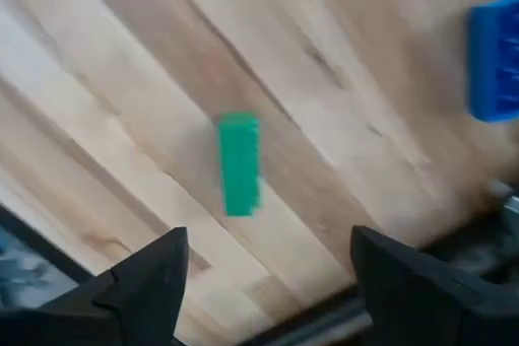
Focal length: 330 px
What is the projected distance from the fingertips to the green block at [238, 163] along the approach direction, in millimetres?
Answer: About 105 mm.
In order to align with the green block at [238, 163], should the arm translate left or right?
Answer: Left.
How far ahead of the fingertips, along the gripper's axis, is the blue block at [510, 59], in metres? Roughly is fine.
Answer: About 0.10 m.
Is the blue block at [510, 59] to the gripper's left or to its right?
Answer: Right.
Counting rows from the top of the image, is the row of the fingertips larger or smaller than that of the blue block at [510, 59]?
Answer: Larger.
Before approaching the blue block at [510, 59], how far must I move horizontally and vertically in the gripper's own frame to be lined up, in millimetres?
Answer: Right by 137 mm; up by 56 mm.
